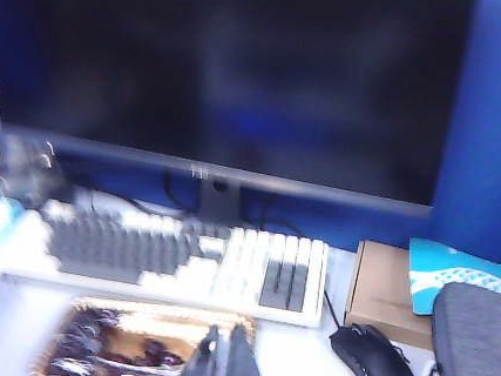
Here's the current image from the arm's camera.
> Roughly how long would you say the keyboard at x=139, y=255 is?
0.473 meters
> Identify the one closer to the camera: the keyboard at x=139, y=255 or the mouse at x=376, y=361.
the mouse
